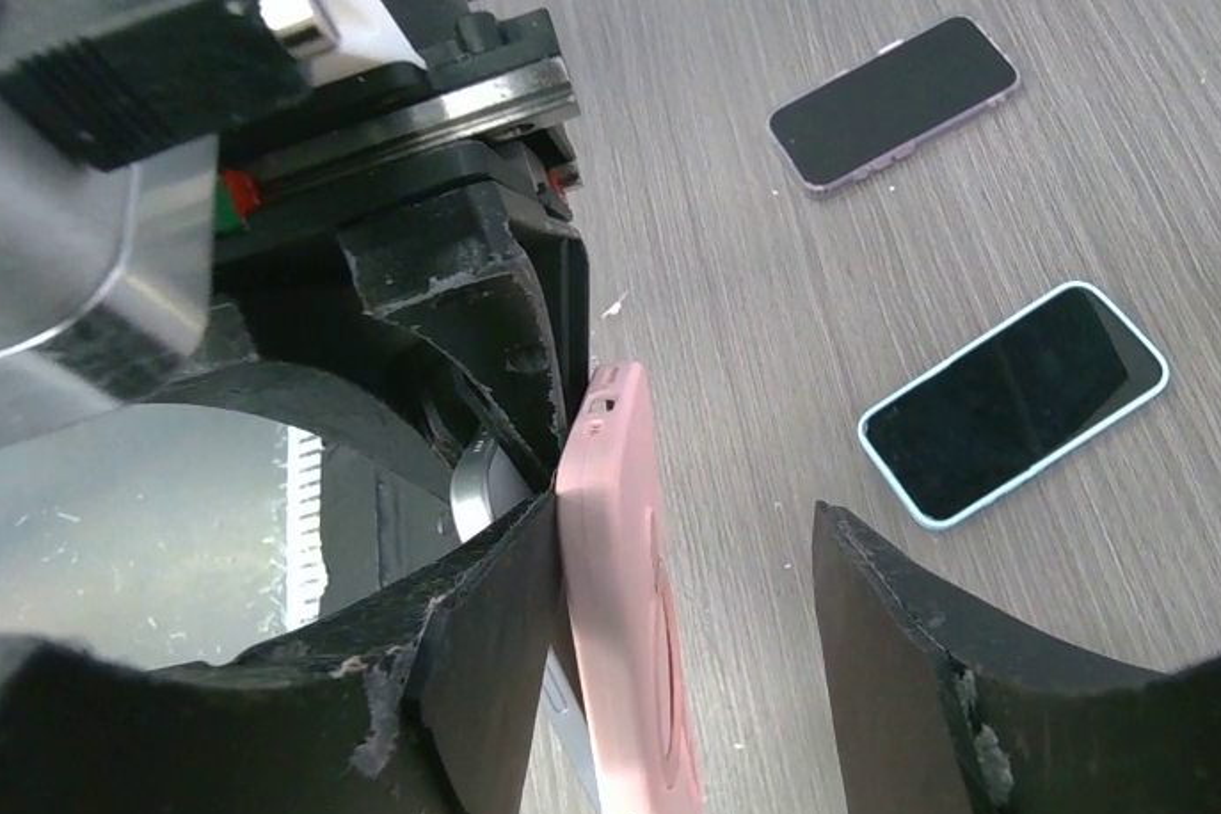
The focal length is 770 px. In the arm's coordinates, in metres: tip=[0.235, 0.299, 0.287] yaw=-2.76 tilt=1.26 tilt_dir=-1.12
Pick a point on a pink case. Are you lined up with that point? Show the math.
Pink case: pixel (624, 622)
Where the gripper would land if it went straight down: (683, 515)
Offset right in the image ≈ -0.012 m
Offset up in the image ≈ -0.019 m
Image right, in the arm's axes = (cos(yaw), sin(yaw)) = (cos(-2.76), sin(-2.76)) = (-0.928, -0.372)
Image up, in the arm's axes = (-sin(yaw), cos(yaw)) = (0.372, -0.928)
Move = offset right × image right + offset up × image up = -0.012 × (-0.928, -0.372) + (-0.019) × (0.372, -0.928) = (0.004, 0.022) m
New position = tip + move = (0.235, 0.299) + (0.004, 0.022) = (0.239, 0.321) m
Length of the move = √(0.004² + 0.022²) = 0.022 m
Lined up (within 0.02 m)? 0.022 ≥ 0.02, so no
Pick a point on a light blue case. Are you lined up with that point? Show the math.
Light blue case: pixel (928, 523)
Where the gripper would land if it went straight down: (683, 515)
Offset right in the image ≈ 0.065 m
Offset up in the image ≈ 0.060 m
Image right, in the arm's axes = (cos(yaw), sin(yaw)) = (cos(-2.76), sin(-2.76)) = (-0.928, -0.372)
Image up, in the arm's axes = (-sin(yaw), cos(yaw)) = (0.372, -0.928)
Move = offset right × image right + offset up × image up = 0.065 × (-0.928, -0.372) + 0.060 × (0.372, -0.928) = (-0.038, -0.080) m
New position = tip + move = (0.235, 0.299) + (-0.038, -0.080) = (0.197, 0.219) m
Length of the move = √((-0.038)² + (-0.080)²) = 0.089 m
Lined up (within 0.02 m)? 0.089 ≥ 0.02, so no
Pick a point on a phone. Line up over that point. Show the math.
Phone: pixel (1006, 407)
Where the gripper would land if it went straight down: (683, 515)
Offset right in the image ≈ 0.110 m
Offset up in the image ≈ 0.119 m
Image right, in the arm's axes = (cos(yaw), sin(yaw)) = (cos(-2.76), sin(-2.76)) = (-0.928, -0.372)
Image up, in the arm's axes = (-sin(yaw), cos(yaw)) = (0.372, -0.928)
Move = offset right × image right + offset up × image up = 0.110 × (-0.928, -0.372) + 0.119 × (0.372, -0.928) = (-0.058, -0.151) m
New position = tip + move = (0.235, 0.299) + (-0.058, -0.151) = (0.177, 0.148) m
Length of the move = √((-0.058)² + (-0.151)²) = 0.162 m
Already lined up (within 0.02 m)? 0.162 ≥ 0.02, so no
